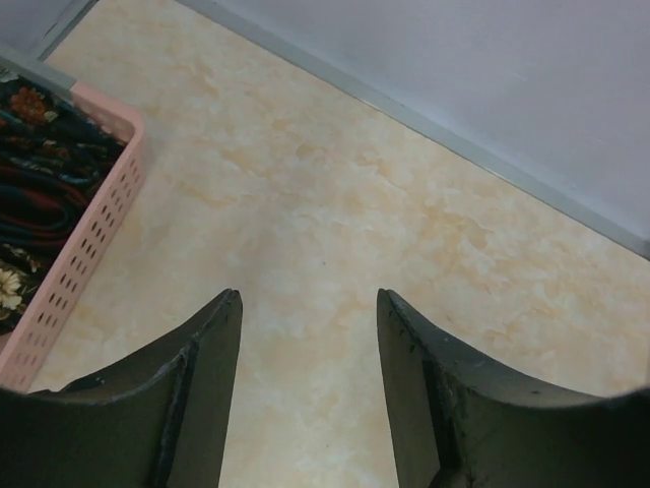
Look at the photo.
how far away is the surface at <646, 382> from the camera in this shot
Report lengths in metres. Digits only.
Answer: 0.470
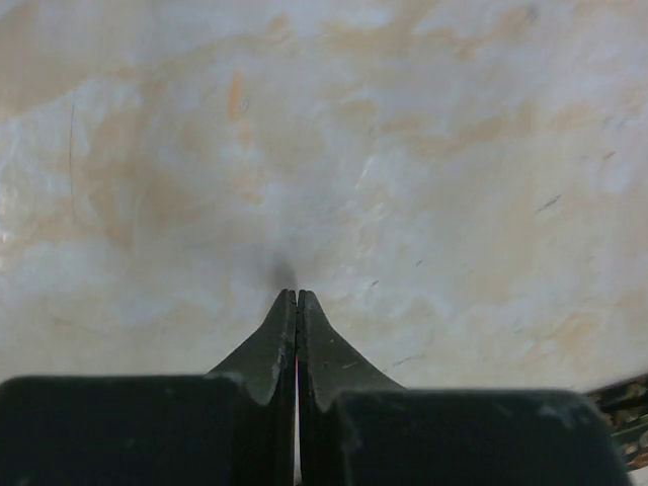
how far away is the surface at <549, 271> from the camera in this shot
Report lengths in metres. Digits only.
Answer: 0.183
